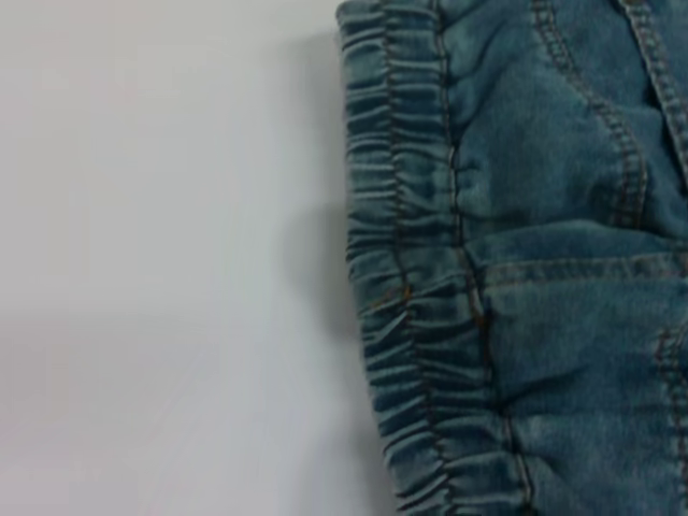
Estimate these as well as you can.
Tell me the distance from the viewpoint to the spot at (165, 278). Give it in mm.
Around 258 mm.

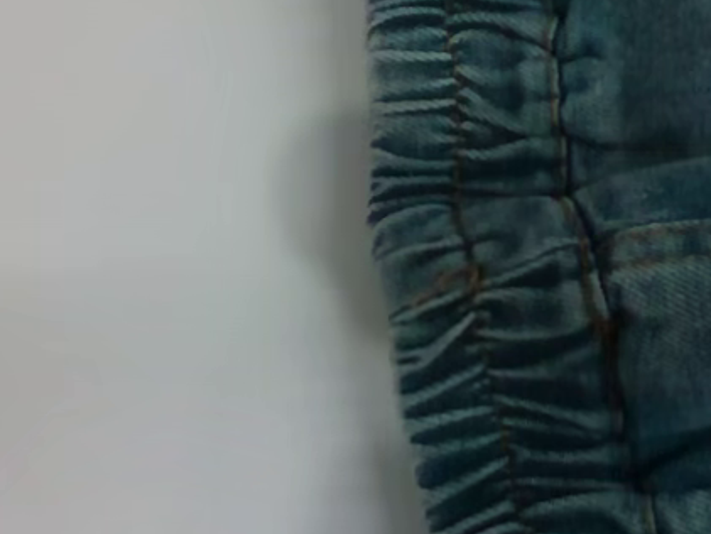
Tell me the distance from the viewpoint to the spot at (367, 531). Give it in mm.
Around 215 mm.

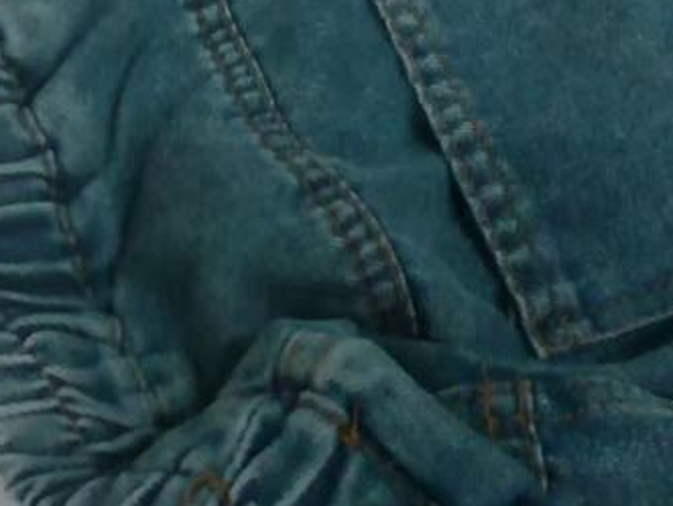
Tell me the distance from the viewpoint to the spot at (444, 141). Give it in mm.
Around 286 mm.

